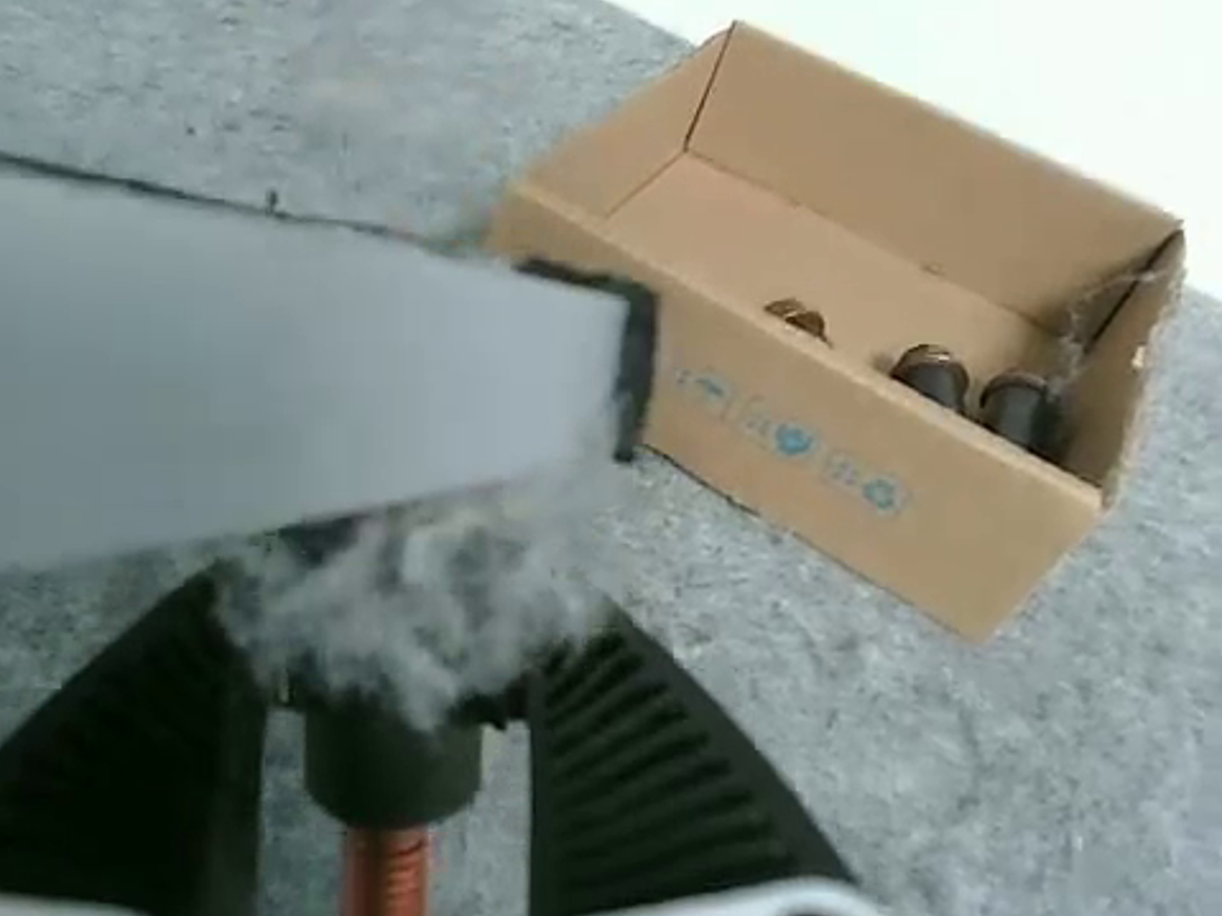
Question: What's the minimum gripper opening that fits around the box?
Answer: Maybe 0.154m.

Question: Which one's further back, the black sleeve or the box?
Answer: The box lies farther out.

